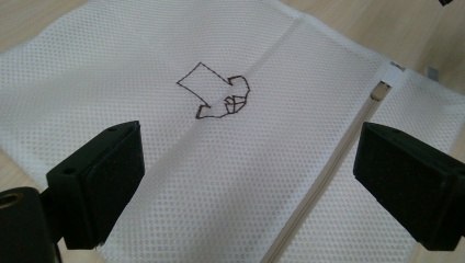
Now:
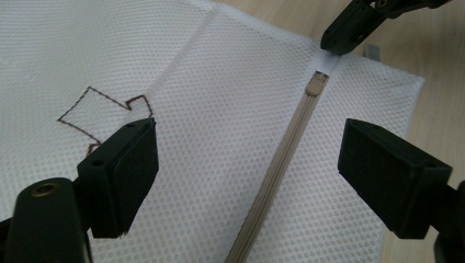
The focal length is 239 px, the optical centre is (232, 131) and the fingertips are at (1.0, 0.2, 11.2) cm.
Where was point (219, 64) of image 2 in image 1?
[302, 62]
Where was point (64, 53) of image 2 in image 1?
[180, 33]
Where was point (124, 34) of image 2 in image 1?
[227, 26]
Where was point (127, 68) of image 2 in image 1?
[230, 53]
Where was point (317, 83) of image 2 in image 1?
[380, 90]
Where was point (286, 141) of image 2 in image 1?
[348, 136]
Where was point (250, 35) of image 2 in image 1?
[328, 43]
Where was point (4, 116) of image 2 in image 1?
[138, 73]
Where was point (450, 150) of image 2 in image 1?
out of view
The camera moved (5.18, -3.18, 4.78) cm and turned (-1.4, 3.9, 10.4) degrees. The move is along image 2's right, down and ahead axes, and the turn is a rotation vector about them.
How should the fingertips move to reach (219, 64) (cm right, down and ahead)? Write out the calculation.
Match in image 1: (302, 62)
Lens distortion: small
Corrected for the turn = (302, 62) rotated by (1.4, -3.9, -10.4) degrees = (271, 47)
Shift in x = 271 - 219 = 52 px
Pixels from centre = 271 - 232 = 39 px
Depth = (focal length * move right - pixels from centre * move ahead) / shift = (239 * 5.18 - 39 * 4.78) / 52 = (1238.02 - 186.42) / 52 = 1051.6 / 52 = 20.2 cm
Right of the camera = (x - centre x) * depth / focal length = (219 - 232) * 20.2 / 239 = -1.1 cm
Down from the camera = (y - centre y) * depth / focal length = (64 - 131) * 20.2 / 239 = -5.7 cm
From the fingertips = (right, down, depth) - fingertips = (-1.1, -5.7, 20.2) - (1.0, 0.2, 11.2) = (-2.1, -5.9, 9.0) cm
Between the fingers? no
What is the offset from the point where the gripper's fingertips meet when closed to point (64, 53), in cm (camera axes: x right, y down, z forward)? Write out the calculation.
Match in image 1: (180, 33)
Lens distortion: small
Corrected for the turn = (180, 33) rotated by (1.4, -3.9, -10.4) degrees = (144, 37)
Shift in x = 144 - 64 = 80 px
Pixels from centre = 144 - 232 = -88 px
Depth = (focal length * move right - pixels from centre * move ahead) / shift = (239 * 5.18 - (-88) * 4.78) / 80 = (1238.02 - (-420.64)) / 80 = 1658.66 / 80 = 20.7 cm
Right of the camera ~ -14.8 cm
Down from the camera ~ -6.9 cm
From the fingertips = (right, down, depth) - fingertips = (-14.8, -6.9, 20.7) - (1.0, 0.2, 11.2) = (-15.8, -7.1, 9.5) cm
Between the fingers? no
